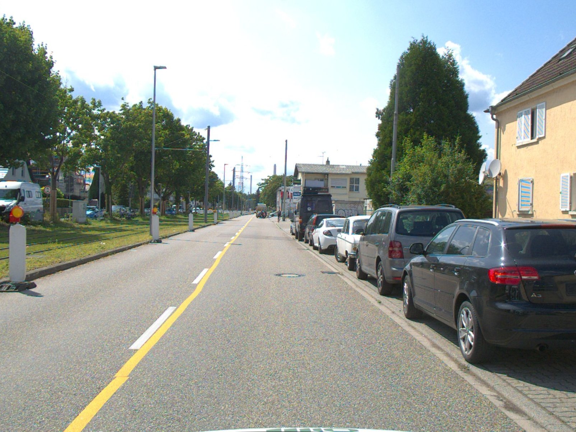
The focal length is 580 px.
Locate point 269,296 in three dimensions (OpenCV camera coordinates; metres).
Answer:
(-0.34, 1.43, 10.89)

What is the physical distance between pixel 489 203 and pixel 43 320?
26.7 m

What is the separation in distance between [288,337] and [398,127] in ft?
113

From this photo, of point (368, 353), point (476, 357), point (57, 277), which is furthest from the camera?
point (57, 277)

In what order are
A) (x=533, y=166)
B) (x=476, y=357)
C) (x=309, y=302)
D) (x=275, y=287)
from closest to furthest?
(x=476, y=357) → (x=309, y=302) → (x=275, y=287) → (x=533, y=166)

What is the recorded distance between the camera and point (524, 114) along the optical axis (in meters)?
25.3

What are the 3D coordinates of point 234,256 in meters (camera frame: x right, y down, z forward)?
(-1.80, 1.28, 19.40)

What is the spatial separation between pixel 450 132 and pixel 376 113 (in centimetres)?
567

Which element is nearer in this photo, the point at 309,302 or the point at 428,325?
the point at 428,325

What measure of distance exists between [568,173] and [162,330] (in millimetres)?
18412

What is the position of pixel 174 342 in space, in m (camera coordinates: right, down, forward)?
(-1.33, 1.41, 6.79)

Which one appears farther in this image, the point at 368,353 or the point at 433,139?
the point at 433,139

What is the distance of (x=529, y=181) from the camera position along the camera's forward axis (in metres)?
24.6

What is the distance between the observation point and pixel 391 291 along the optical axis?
10.7m

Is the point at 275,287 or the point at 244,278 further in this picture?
the point at 244,278

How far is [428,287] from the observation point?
7.61m

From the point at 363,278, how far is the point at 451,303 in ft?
22.9

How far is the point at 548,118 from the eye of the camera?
23.3 metres

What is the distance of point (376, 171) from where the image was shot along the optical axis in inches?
1603

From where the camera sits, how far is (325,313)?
8994mm

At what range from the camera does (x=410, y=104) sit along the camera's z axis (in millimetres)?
40450

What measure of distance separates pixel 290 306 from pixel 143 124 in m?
51.6

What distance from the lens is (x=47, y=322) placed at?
8020 mm
